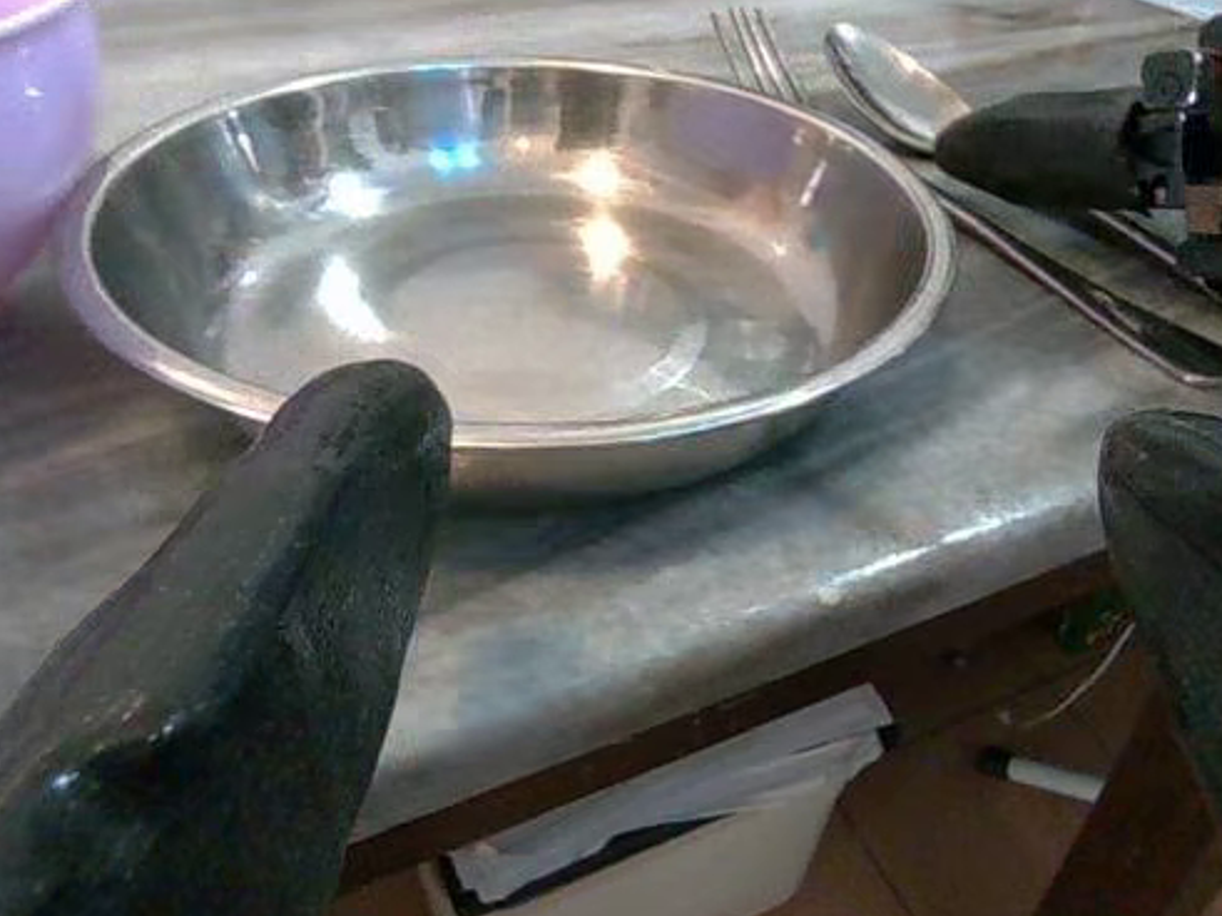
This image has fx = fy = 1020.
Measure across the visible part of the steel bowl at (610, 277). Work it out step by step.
Actual span ≈ 15.0 cm
Opposite edges: (63, 277), (954, 277)
Apparent span = 954 − 63 = 891 px
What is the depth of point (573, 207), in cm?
24.1
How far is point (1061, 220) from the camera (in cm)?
27.3
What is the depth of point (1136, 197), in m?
0.239
